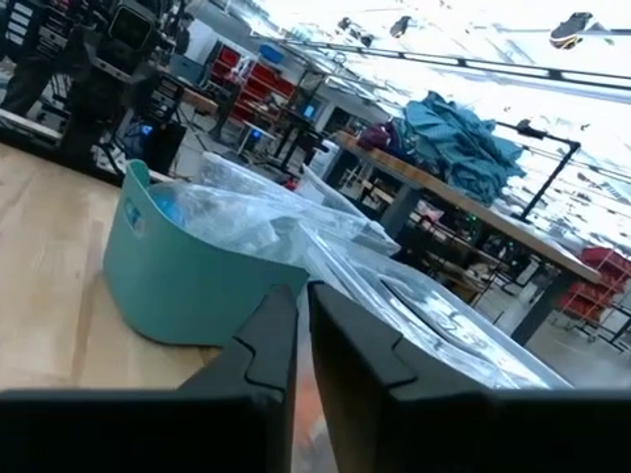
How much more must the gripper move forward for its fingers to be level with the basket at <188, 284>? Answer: Roughly 9.4 in.
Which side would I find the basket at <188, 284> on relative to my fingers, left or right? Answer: That's left.
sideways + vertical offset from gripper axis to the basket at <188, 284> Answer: The gripper should go 2.8 in to the left and 4.7 in down.
